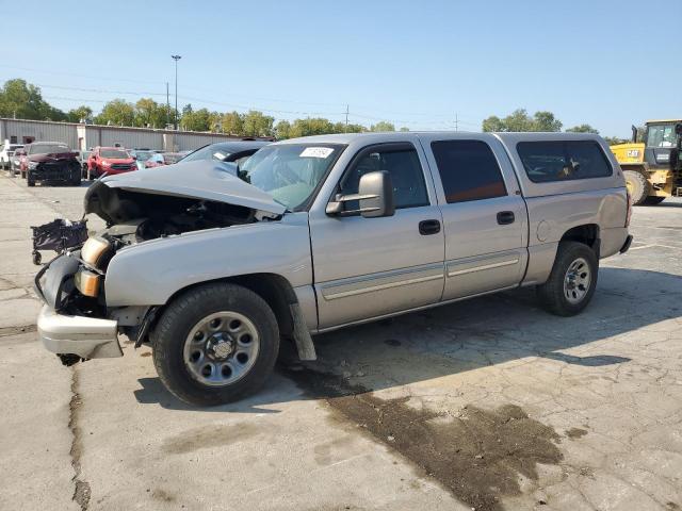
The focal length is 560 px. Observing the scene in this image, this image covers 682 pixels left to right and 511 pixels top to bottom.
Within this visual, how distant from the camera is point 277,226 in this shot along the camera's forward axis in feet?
12.8

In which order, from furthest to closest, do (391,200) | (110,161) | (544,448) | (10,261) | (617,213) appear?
(110,161), (10,261), (617,213), (391,200), (544,448)

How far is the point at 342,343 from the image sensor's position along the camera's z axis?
503 cm

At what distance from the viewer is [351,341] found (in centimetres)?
508

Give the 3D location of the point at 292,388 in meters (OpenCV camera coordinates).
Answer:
(-0.36, 0.98, 4.11)

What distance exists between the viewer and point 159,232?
443 cm

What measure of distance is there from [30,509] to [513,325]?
14.2 feet

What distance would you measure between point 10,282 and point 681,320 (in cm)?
786

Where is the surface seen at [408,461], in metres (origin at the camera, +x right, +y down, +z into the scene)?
(0.38, 1.15, 3.12)

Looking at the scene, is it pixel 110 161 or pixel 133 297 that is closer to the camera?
pixel 133 297

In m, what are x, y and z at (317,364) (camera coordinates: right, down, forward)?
(-0.20, 0.89, 4.56)

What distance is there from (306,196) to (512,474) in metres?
2.32

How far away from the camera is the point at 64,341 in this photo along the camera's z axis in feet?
11.5

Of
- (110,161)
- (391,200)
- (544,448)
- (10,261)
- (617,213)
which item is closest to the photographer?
(544,448)

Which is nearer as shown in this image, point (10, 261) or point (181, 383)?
point (181, 383)

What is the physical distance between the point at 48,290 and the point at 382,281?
7.77 feet

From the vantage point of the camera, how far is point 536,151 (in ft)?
18.0

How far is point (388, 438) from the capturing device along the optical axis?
337 centimetres

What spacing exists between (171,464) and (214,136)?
60429 millimetres

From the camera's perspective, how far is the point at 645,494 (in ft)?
9.22

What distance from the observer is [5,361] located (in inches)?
180

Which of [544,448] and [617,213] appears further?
[617,213]

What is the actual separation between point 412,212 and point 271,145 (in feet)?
5.33
